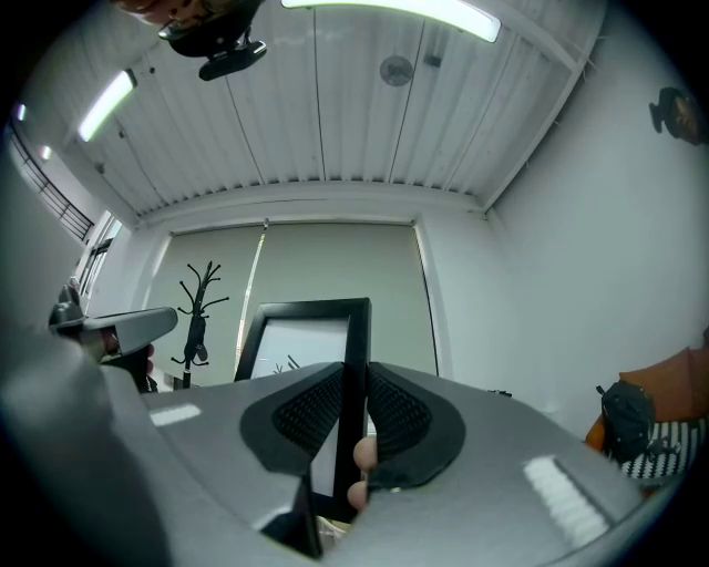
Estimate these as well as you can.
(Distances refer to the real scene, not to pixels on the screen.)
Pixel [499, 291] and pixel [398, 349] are 116 cm apart.
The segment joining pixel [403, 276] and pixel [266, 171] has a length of 184 cm.
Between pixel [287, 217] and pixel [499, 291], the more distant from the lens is pixel [287, 217].
